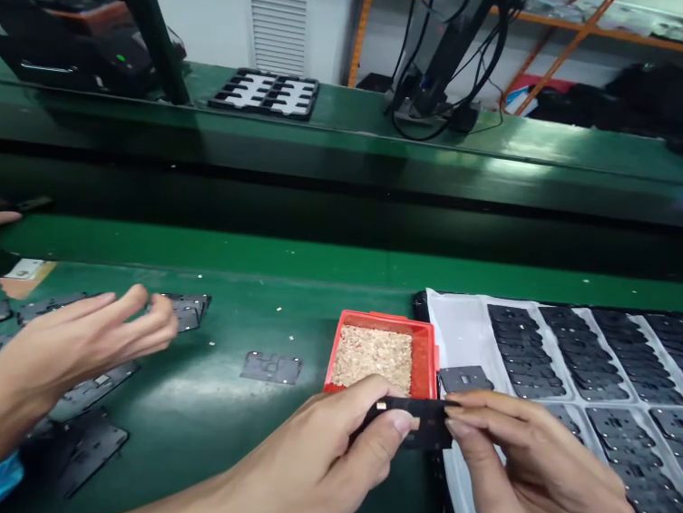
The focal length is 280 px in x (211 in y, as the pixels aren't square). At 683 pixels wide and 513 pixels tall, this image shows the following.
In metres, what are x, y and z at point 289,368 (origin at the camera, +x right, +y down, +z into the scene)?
(-0.066, 0.190, 0.350)

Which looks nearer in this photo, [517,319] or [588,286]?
[517,319]

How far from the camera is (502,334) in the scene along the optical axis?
1.361ft

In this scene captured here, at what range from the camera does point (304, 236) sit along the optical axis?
28.62 inches

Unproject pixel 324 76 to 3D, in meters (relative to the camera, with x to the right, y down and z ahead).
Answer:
(-0.122, -1.716, 2.154)

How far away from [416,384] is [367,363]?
0.230 feet

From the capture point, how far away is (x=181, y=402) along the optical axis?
1.003ft

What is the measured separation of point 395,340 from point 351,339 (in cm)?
6.4

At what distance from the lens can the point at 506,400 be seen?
179 mm

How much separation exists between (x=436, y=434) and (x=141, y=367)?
339 millimetres

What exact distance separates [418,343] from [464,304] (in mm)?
119

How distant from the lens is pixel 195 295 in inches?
15.78

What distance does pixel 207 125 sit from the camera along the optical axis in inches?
33.51

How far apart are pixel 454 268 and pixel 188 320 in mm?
456

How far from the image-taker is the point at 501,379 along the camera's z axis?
0.366 meters

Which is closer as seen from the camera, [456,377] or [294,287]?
[456,377]

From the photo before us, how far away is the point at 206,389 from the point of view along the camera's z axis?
0.320 meters

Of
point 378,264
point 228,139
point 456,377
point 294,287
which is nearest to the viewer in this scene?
point 456,377

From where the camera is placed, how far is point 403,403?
0.591ft

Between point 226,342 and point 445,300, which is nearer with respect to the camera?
point 226,342

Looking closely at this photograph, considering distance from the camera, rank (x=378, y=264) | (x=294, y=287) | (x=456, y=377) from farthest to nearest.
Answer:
(x=378, y=264), (x=294, y=287), (x=456, y=377)

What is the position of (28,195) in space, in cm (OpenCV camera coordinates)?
(-55.6, -14.0, 50.2)

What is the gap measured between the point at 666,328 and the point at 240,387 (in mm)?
699
